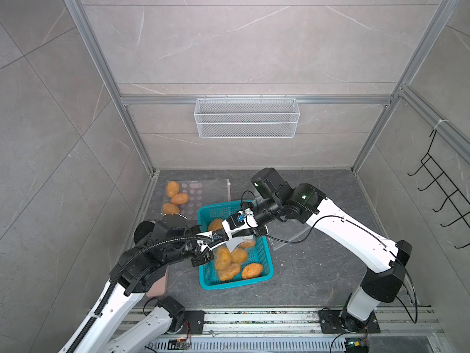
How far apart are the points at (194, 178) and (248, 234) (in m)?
0.721
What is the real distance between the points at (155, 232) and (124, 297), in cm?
13.0
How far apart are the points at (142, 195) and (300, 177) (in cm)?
88.4
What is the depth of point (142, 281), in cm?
42.0
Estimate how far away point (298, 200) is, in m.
0.474
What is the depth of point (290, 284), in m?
0.840
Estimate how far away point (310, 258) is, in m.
0.907
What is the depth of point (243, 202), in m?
0.580
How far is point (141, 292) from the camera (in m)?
0.427
